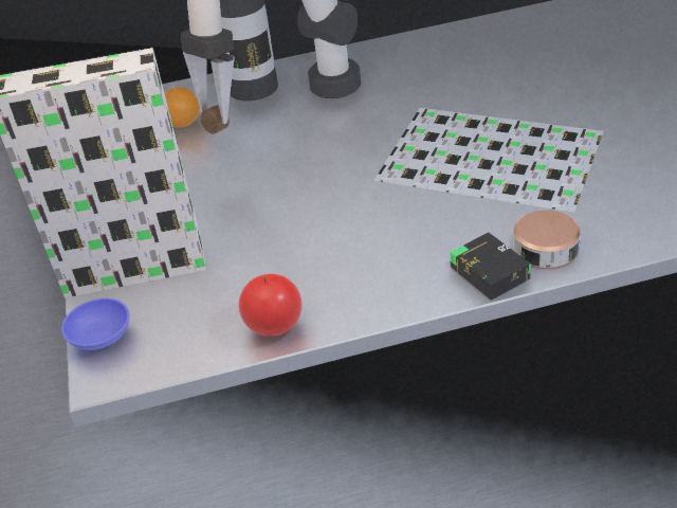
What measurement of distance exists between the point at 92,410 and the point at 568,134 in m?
0.81

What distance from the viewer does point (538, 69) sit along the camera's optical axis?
159.7 centimetres

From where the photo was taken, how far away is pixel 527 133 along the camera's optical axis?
1.45 m

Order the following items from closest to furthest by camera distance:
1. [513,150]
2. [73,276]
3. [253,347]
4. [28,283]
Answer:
[253,347] → [73,276] → [513,150] → [28,283]

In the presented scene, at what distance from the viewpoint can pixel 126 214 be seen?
3.934 ft

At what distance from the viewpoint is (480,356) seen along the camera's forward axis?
2395 mm

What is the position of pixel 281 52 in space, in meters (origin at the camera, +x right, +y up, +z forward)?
(-0.153, 0.543, 2.530)

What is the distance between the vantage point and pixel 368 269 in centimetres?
124.6

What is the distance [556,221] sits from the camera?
4.022ft

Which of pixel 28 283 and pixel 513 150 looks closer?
pixel 513 150

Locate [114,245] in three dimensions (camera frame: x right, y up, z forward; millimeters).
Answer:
(-292, 12, 1225)

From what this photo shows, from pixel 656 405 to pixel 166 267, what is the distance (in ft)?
4.62

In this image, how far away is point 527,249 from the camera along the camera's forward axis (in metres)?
1.20

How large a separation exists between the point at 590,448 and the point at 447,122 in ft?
3.28

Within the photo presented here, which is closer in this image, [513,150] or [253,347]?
[253,347]

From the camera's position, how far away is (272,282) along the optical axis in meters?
1.14

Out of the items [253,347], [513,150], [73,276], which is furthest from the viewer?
[513,150]

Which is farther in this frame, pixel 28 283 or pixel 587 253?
pixel 28 283

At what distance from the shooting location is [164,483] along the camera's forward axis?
7.190ft

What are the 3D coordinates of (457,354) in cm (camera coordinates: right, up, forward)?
(30.6, -25.7, 240.9)

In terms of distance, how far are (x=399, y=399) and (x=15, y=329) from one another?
3.704 feet

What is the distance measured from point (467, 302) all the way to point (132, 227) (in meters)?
0.44

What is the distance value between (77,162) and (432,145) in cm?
56.1
